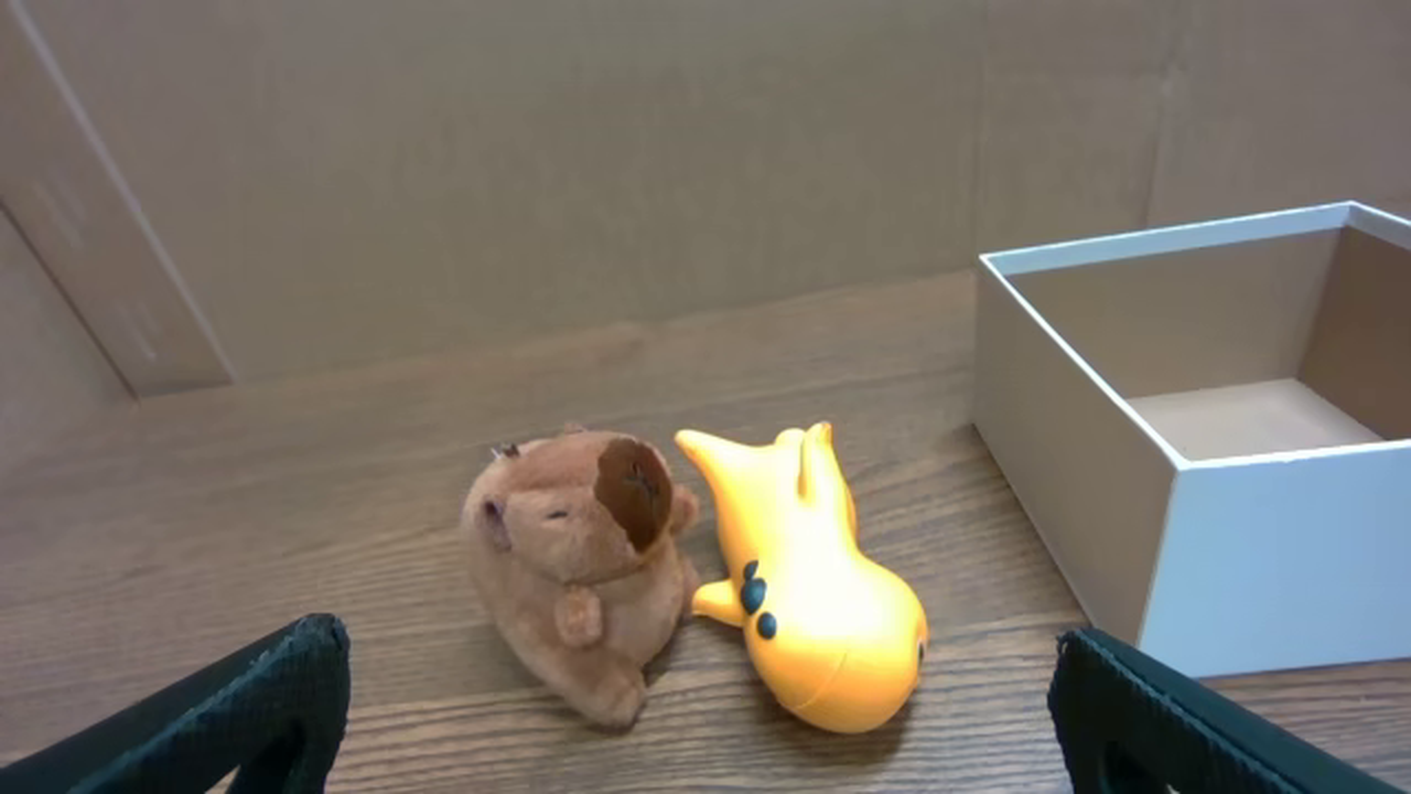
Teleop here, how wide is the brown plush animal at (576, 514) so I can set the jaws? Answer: 99 mm
